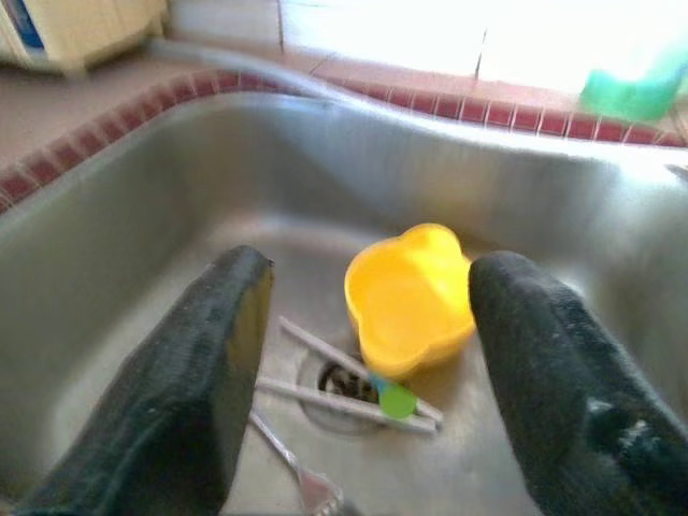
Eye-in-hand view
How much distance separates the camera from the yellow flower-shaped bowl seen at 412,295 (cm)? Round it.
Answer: 32 centimeters
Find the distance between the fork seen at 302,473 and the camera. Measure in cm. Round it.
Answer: 29 centimeters
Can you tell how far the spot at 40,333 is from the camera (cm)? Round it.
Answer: 28 centimeters
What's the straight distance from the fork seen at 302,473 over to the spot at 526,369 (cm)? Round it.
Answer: 26 centimeters
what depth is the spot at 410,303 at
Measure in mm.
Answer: 313 millimeters
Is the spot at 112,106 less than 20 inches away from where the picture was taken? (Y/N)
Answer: Y
